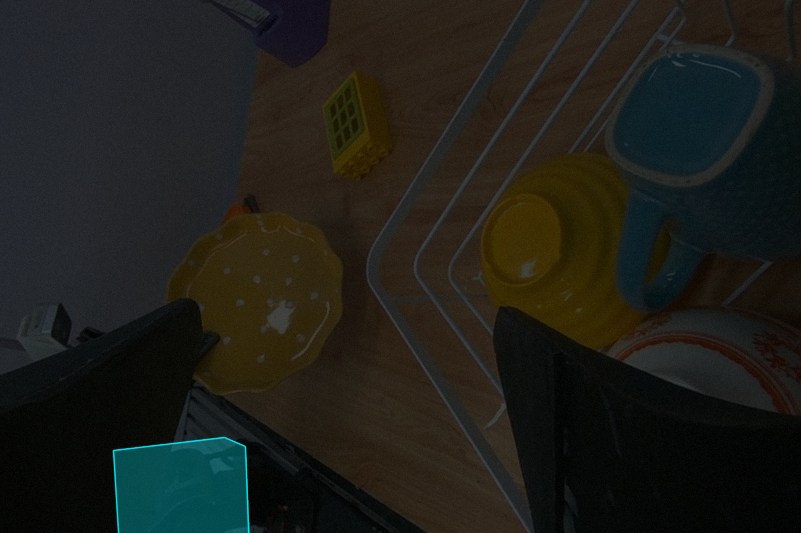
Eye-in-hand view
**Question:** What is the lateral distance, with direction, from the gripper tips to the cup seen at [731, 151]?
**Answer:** 12.7 centimetres right, more or less.

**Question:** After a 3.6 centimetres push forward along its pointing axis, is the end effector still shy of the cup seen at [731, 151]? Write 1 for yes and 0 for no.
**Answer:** 1

